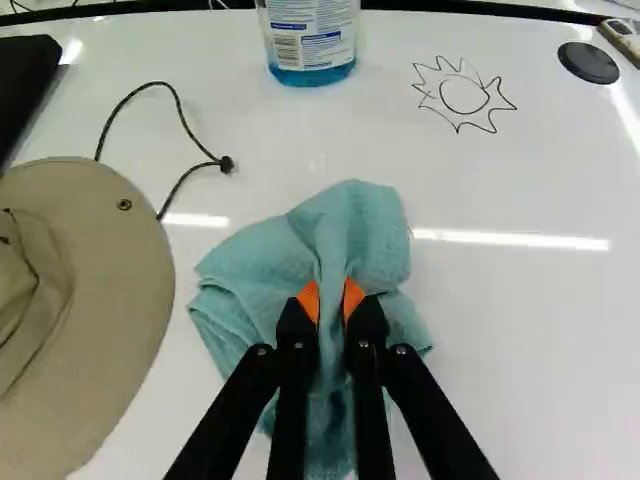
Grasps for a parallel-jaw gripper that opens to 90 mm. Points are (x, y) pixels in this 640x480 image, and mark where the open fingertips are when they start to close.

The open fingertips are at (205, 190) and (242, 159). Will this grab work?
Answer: No

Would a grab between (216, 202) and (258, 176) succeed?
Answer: No

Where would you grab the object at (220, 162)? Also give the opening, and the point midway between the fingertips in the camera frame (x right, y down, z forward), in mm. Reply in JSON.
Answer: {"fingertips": [[180, 139], [203, 125]], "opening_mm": 30, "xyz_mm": [-155, -132, 270]}

